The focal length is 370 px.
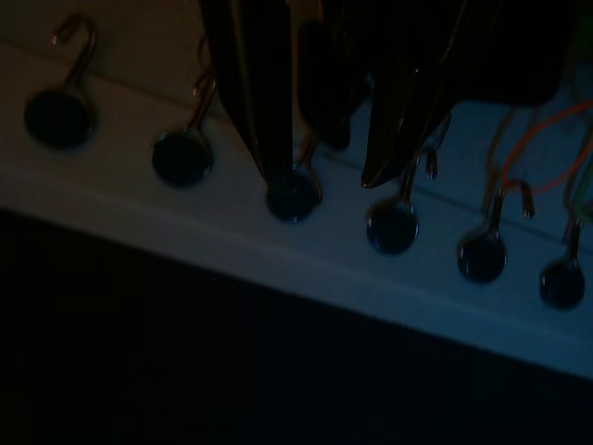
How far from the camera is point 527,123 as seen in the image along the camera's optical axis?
0.143 metres

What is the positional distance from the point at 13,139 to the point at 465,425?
0.648 ft

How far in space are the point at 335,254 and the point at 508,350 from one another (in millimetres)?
84

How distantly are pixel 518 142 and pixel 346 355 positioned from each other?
107mm

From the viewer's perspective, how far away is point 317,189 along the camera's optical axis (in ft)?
0.430

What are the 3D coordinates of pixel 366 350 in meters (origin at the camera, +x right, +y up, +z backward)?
(0.027, -0.047, -0.141)

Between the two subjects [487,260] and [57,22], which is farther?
[487,260]

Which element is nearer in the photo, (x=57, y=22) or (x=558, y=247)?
(x=57, y=22)

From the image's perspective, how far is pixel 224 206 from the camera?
0.421ft

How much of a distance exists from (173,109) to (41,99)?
0.133 feet

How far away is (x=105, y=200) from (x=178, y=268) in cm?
3.3

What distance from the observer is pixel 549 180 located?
146 mm

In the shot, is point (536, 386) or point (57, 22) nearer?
point (57, 22)

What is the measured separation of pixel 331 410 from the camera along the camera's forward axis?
141 millimetres

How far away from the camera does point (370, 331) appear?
0.461ft

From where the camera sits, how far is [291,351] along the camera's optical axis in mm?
137

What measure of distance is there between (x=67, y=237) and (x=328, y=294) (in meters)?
0.093

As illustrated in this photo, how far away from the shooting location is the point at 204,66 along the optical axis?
4.89 inches

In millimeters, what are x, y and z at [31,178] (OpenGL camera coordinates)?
(-87, 17, -119)

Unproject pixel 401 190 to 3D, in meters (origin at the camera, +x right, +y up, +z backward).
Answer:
(0.039, 0.014, -0.136)

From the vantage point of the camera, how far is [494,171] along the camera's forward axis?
142mm
